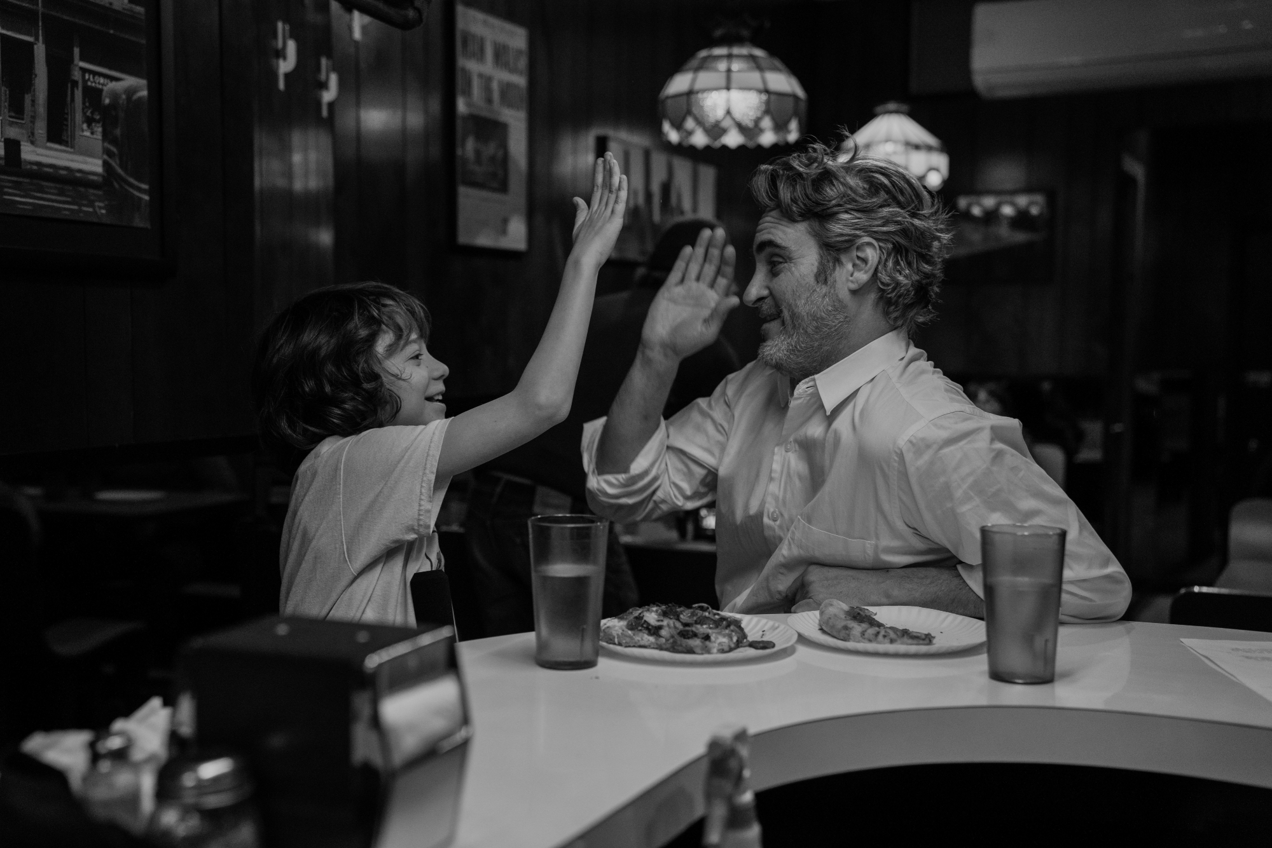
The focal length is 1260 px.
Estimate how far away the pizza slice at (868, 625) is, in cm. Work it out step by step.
Edges: (819, 610), (933, 643)
Physical span ~ 13.2 cm
Apparent span = sqrt((933 - 819)**2 + (643 - 610)**2) = 119 px
Distance = focal length * physical span / apparent span = 1260 * 13.2 / 119 = 139.8 cm
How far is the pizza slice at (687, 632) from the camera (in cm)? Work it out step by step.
Edges: (602, 642), (773, 642)
Physical span ~ 18.5 cm
Apparent span = 773 - 602 = 171 px
Distance = focal length * physical span / apparent span = 1260 * 18.5 / 171 = 136.3 cm
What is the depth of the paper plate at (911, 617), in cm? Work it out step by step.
Edges: (787, 622), (985, 624)
Physical span ~ 23.2 cm
Apparent span = sqrt((985 - 787)**2 + (624 - 622)**2) = 198 px
Distance = focal length * physical span / apparent span = 1260 * 23.2 / 198 = 147.6 cm
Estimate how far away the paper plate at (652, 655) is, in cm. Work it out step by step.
Edges: (601, 647), (797, 634)
Physical span ~ 20.5 cm
Apparent span = sqrt((797 - 601)**2 + (647 - 634)**2) = 196 px
Distance = focal length * physical span / apparent span = 1260 * 20.5 / 196 = 131.8 cm
